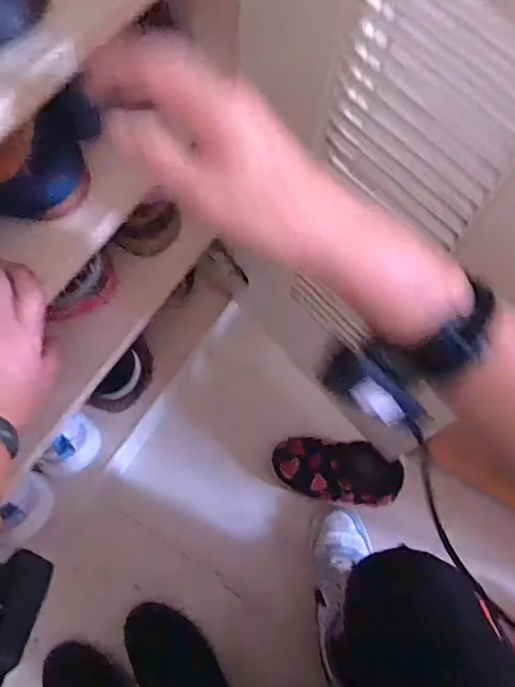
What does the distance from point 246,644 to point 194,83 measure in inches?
30.17

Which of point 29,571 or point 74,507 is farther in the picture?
point 74,507

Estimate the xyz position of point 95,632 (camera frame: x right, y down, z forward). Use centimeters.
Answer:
(-23.7, 42.2, 75.7)

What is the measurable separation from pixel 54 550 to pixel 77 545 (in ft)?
0.108

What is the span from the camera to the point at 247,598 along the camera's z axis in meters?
0.797

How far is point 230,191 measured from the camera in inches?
10.35

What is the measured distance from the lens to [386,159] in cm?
43.6

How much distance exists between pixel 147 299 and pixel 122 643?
19.79 inches

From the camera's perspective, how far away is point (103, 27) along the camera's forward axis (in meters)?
0.336

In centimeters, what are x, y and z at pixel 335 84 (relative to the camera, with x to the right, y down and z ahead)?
(6.0, -19.8, 42.6)

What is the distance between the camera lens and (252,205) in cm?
26.3

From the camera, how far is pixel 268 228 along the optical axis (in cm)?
26.3

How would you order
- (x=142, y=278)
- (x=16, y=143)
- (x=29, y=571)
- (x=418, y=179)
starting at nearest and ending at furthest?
(x=29, y=571) < (x=16, y=143) < (x=418, y=179) < (x=142, y=278)

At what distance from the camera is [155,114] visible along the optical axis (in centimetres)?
25.7

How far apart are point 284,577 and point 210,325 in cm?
41.5

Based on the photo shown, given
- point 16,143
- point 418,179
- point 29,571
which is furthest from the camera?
point 418,179

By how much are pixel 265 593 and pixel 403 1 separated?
0.751 meters

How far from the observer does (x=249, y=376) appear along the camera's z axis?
34.94 inches

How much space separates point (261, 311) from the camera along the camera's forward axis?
879 mm

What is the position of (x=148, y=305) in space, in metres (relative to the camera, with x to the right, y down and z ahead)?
(-0.129, -0.044, 0.635)

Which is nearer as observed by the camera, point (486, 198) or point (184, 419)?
point (486, 198)

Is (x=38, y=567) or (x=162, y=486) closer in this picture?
(x=38, y=567)

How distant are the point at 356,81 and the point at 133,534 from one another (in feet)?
2.256
